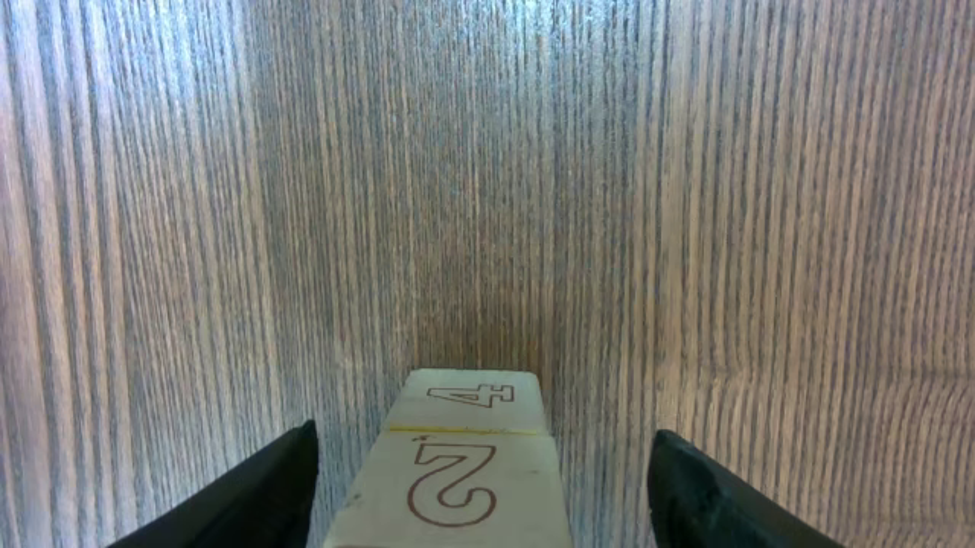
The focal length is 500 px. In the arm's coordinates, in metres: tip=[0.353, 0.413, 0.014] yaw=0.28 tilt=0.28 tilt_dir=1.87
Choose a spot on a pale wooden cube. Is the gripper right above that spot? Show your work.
Pale wooden cube: at (451, 489)
Going straight down, the gripper lands at: (483, 404)
Offset right in the image ≈ -0.004 m
Offset up in the image ≈ 0.008 m (measured parallel to the ground, though from here the point appears below the landing spot)
Image right, in the arm's axes = (cos(yaw), sin(yaw)) = (cos(0.28), sin(0.28)) = (0.961, 0.276)
Image up, in the arm's axes = (-sin(yaw), cos(yaw)) = (-0.276, 0.961)
Move = offset right · image right + offset up · image up = -0.004 · (0.961, 0.276) + 0.008 · (-0.276, 0.961) = (-0.006, 0.007) m
New position = tip + move = (0.353, 0.413) + (-0.006, 0.007) = (0.347, 0.420) m
Distance to move = √((-0.006)² + 0.007²) = 0.009 m
Lined up (within 0.02 m)? 0.009 < 0.02, so yes
